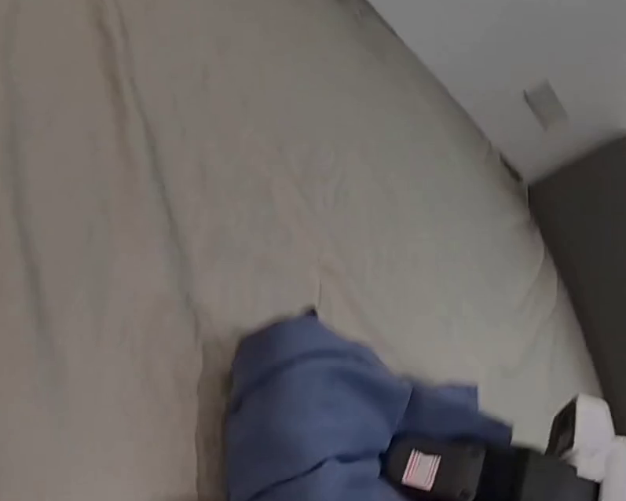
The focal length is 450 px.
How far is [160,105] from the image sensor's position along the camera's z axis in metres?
0.26

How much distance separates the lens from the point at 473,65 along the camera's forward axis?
53.54 inches

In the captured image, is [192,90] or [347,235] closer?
[192,90]

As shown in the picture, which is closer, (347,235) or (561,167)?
(347,235)

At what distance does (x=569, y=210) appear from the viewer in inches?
54.70

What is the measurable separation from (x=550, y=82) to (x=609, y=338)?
87.9 cm

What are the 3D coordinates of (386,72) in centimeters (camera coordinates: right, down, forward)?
(11.6, -30.4, 72.4)

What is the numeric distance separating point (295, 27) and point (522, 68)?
114.2 centimetres

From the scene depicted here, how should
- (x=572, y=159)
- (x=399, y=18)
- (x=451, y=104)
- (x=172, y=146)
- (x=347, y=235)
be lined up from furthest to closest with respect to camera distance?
(x=572, y=159) → (x=399, y=18) → (x=451, y=104) → (x=347, y=235) → (x=172, y=146)

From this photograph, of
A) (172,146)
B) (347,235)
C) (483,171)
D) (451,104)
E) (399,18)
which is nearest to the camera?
(172,146)

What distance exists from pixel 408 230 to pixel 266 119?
17.9 cm

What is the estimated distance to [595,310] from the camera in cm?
112.2

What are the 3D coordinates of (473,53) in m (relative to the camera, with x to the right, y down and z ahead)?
(0.495, -0.662, 1.334)

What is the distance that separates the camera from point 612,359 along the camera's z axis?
1.00 meters

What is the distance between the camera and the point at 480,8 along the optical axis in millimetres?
1224

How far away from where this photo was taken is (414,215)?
0.47 metres

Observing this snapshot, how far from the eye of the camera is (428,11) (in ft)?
4.11

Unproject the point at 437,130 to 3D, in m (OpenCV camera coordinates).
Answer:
(0.217, -0.223, 0.782)

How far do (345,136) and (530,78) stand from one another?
1256 millimetres

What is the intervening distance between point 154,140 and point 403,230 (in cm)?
25.5

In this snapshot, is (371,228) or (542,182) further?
(542,182)

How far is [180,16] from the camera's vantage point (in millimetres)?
332

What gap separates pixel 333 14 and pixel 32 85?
2.022ft
